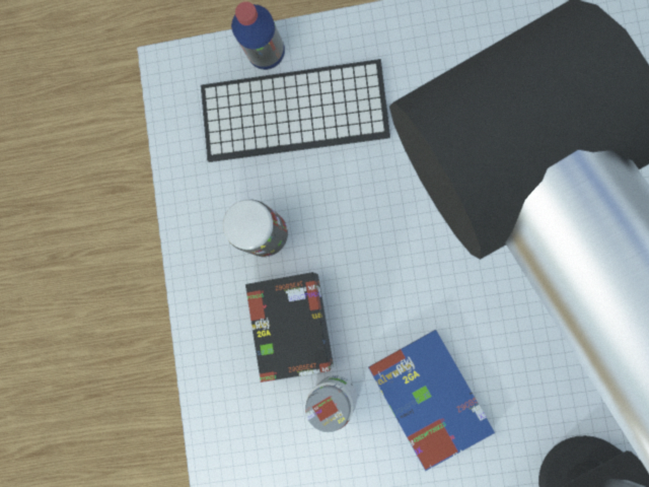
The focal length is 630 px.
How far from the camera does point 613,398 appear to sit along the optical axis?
32.6 centimetres

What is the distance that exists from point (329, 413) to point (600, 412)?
1.359ft

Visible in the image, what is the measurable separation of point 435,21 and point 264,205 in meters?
0.42

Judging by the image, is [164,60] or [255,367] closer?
[255,367]

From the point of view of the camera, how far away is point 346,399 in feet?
2.88

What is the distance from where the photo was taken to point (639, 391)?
1.016ft

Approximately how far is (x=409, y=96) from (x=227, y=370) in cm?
74.9

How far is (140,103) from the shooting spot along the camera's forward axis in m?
1.86

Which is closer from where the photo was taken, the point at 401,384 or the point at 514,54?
the point at 514,54

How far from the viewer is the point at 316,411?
880 mm

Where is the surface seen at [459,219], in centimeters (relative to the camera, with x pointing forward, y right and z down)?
(36.0, 7.7, -1.4)

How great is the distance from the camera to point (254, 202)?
0.91 m

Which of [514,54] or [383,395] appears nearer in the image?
[514,54]

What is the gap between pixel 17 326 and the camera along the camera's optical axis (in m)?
1.84

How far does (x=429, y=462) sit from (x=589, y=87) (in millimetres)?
746

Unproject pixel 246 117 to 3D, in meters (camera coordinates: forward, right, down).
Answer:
(1.034, -0.126, -0.206)

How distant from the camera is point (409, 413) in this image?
0.95 meters
